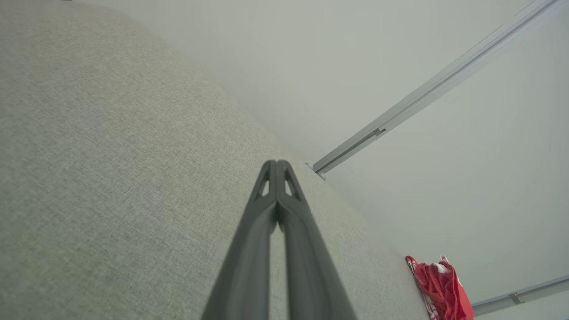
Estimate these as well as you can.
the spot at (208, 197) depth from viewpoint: 23.4 cm
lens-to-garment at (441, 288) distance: 47.0 cm
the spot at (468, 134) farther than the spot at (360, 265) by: 31.3 cm
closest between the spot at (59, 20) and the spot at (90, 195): the spot at (90, 195)
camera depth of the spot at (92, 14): 28.9 cm
